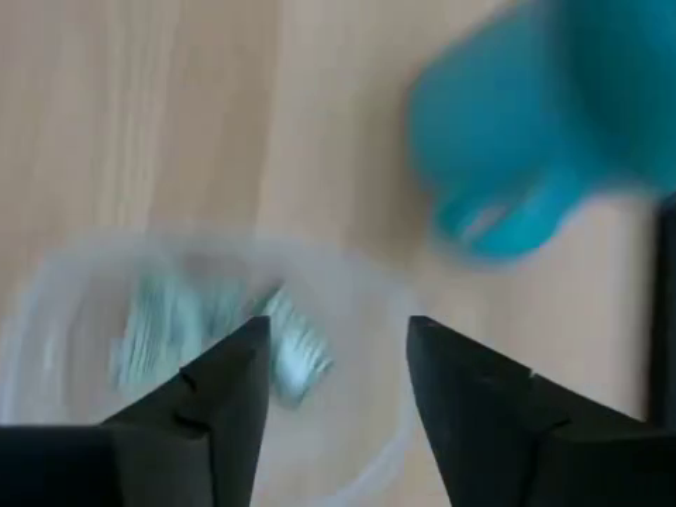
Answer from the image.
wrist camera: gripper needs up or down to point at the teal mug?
up

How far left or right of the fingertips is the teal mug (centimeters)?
8.5 centimetres to the right

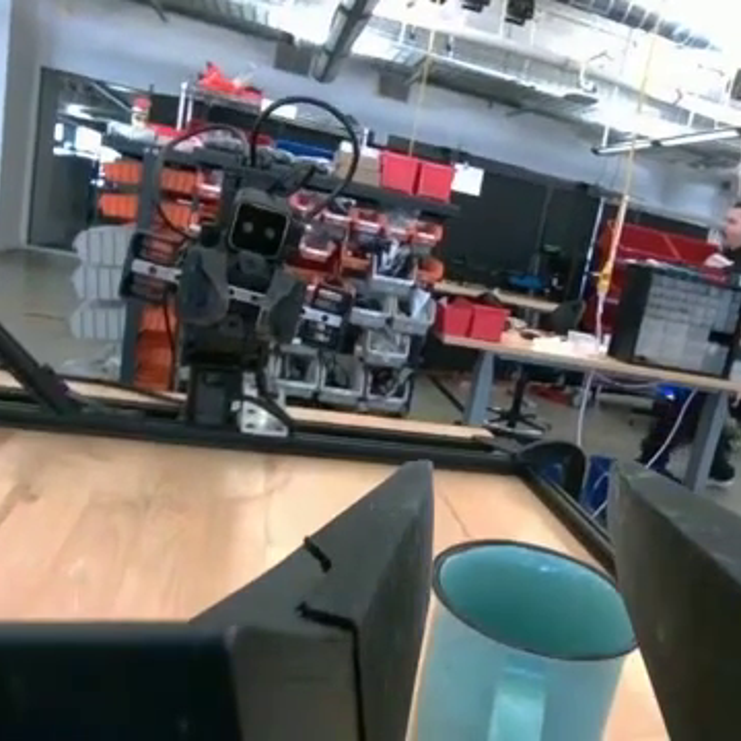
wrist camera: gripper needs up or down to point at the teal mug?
down

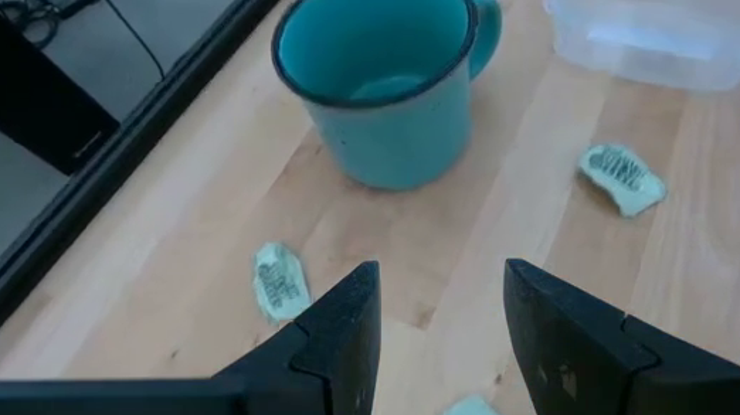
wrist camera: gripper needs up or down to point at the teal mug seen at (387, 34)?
up

